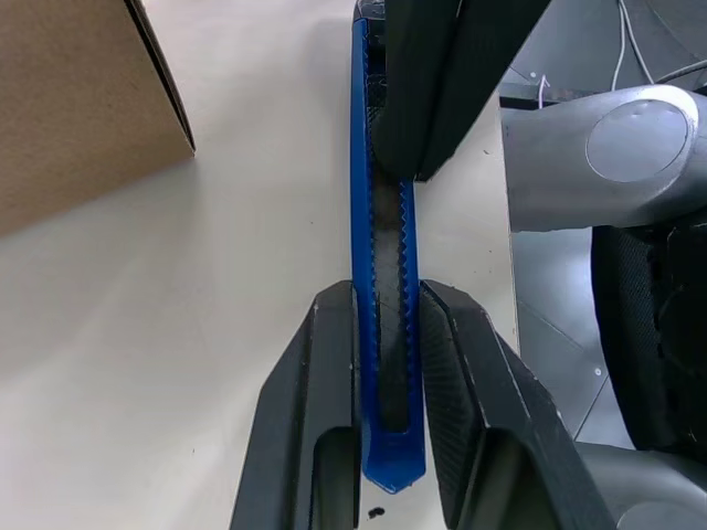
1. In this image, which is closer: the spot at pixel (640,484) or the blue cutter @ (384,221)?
the blue cutter @ (384,221)
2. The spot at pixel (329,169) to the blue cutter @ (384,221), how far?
31mm
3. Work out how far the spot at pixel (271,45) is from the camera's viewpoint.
138mm
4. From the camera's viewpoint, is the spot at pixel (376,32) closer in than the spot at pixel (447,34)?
no
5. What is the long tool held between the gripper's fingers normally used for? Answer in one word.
Cutting
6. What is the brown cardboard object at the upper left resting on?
It is resting on the white table.
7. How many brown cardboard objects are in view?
There is one brown cardboard object in view.
